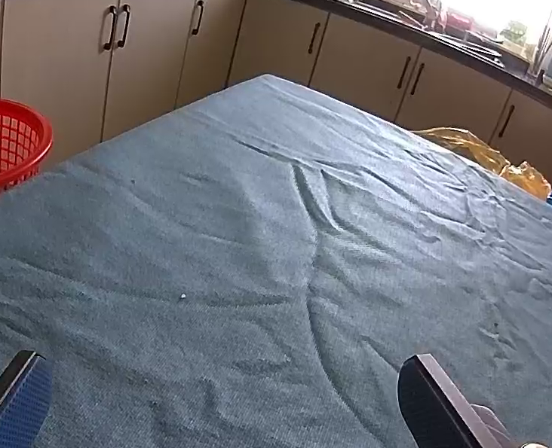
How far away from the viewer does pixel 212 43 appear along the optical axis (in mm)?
1669

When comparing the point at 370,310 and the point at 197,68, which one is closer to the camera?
the point at 370,310

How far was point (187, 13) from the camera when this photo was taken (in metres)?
1.429

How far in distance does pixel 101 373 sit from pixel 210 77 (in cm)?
170.4

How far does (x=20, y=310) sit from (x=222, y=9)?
1.634 m

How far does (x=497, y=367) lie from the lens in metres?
0.304

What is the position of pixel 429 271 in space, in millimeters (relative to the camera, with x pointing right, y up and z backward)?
(132, -40, -381)

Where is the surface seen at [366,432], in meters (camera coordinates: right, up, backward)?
(0.051, -0.112, -0.230)

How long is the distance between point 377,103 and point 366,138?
1.185m

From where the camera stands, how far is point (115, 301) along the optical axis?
0.829ft

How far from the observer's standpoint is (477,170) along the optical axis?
63.2 centimetres

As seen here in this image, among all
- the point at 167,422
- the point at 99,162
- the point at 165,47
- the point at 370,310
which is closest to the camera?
the point at 167,422

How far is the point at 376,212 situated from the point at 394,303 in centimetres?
12.7

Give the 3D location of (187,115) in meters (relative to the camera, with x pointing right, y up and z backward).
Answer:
(-0.096, 0.119, -0.490)

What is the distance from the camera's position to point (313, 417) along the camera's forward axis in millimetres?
229

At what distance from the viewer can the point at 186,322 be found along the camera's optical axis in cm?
25.8

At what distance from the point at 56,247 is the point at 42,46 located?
910mm

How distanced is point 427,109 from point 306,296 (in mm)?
1508

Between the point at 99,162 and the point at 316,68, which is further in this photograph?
the point at 316,68

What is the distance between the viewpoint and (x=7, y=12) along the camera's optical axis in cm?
80.1

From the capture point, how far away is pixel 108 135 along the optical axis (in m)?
1.369

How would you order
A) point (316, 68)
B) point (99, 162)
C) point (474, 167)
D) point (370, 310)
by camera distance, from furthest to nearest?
point (316, 68) → point (474, 167) → point (99, 162) → point (370, 310)

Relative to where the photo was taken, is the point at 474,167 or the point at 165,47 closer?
the point at 474,167
